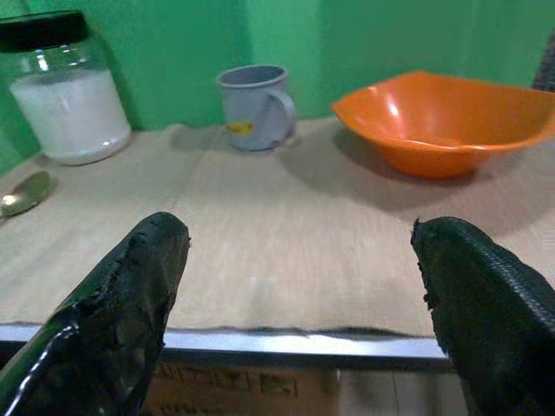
| farther target (the point at (33,297), the point at (529,273)) | the point at (33,297) |
| closer: the point at (380,331) or the point at (173,270) | the point at (173,270) |
| far object the point at (225,239) vs the point at (201,343) | the point at (225,239) |
